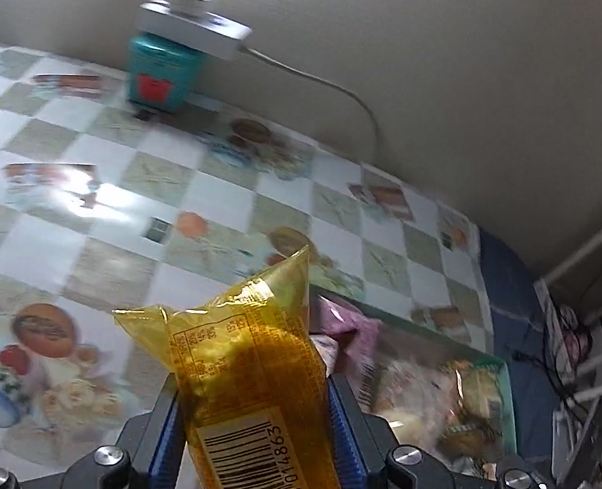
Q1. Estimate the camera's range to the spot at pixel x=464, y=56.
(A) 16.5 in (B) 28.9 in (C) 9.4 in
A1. (A) 16.5 in

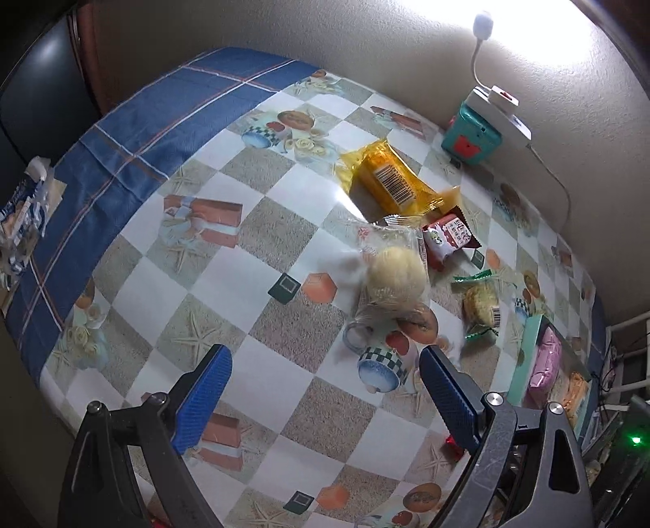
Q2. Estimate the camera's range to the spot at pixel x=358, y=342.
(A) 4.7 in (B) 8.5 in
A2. (B) 8.5 in

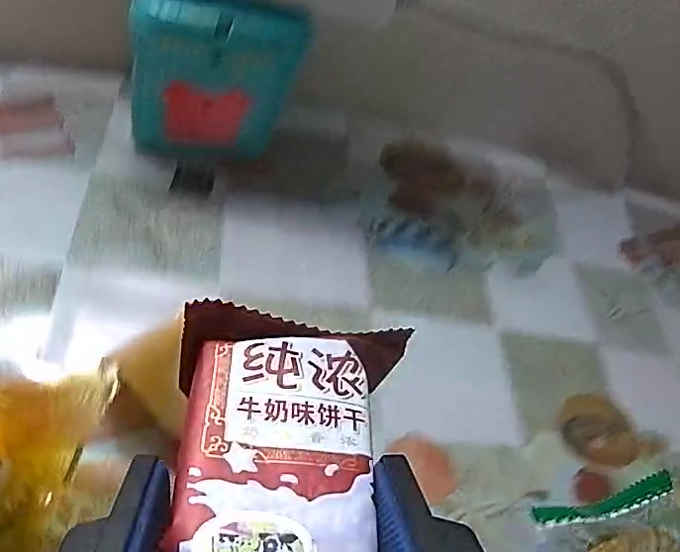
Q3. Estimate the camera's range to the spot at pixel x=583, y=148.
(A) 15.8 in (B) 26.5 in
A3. (A) 15.8 in

